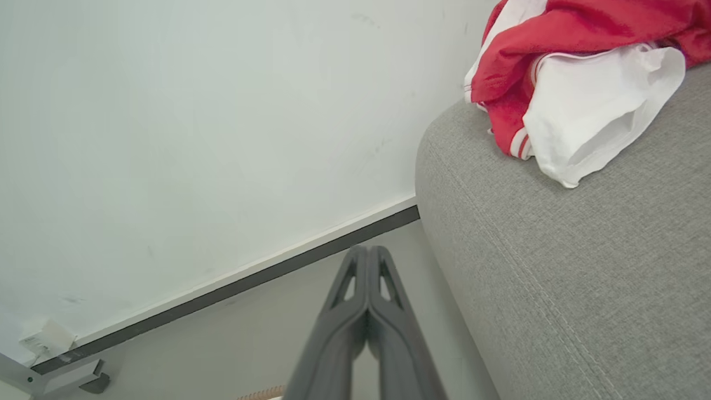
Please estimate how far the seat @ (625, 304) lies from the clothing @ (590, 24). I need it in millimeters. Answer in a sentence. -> The straight-line distance between the seat @ (625, 304) and the clothing @ (590, 24) is 222mm.
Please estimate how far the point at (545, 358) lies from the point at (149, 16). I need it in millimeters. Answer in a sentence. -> The straight-line distance between the point at (545, 358) and the point at (149, 16) is 697mm.
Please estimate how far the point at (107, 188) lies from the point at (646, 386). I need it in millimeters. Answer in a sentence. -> The straight-line distance between the point at (107, 188) and the point at (646, 386) is 864mm.
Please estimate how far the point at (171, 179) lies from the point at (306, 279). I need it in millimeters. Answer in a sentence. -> The straight-line distance between the point at (171, 179) and the point at (306, 279) is 366mm.
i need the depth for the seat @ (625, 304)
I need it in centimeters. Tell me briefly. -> Measured from the camera, the seat @ (625, 304) is 16.6cm away.
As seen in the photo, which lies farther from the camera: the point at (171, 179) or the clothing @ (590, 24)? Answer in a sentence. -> Of the point at (171, 179) and the clothing @ (590, 24), the one with the larger depth is the point at (171, 179).
